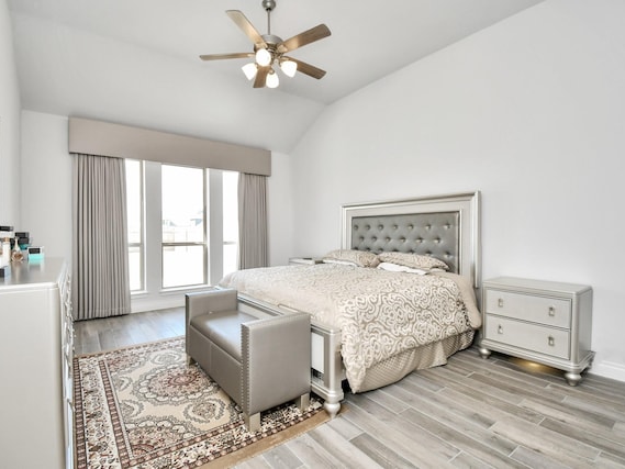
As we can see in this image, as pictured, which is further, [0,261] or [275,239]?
[275,239]

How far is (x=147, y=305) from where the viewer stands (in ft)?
14.4

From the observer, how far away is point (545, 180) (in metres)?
2.84

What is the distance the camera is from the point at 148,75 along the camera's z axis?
3.64 m

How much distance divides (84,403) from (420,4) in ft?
13.1

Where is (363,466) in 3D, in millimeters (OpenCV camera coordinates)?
(239, 1112, 1574)

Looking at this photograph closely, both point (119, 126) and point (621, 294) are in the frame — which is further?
point (119, 126)

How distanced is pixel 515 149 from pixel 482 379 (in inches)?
78.2

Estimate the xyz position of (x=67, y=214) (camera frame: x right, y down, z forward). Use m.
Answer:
(-2.99, -0.24, 3.83)

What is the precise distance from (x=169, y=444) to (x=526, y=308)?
2615 millimetres

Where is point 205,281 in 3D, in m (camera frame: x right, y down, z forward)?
(-1.68, 0.74, 5.03)

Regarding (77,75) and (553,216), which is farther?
(77,75)

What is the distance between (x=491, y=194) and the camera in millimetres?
3168

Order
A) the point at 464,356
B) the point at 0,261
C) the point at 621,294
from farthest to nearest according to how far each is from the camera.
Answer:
the point at 464,356 > the point at 621,294 > the point at 0,261

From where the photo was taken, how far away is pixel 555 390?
235 centimetres

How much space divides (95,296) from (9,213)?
157 cm

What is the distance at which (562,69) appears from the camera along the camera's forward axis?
2.73 metres

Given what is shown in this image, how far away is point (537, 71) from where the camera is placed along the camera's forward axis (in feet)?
9.41

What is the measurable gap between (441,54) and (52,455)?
4.27 m

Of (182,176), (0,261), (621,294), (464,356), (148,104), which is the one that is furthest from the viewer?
(182,176)

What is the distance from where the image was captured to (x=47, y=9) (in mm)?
2692

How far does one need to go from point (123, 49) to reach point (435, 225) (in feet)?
12.3

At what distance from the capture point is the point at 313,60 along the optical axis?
370 cm
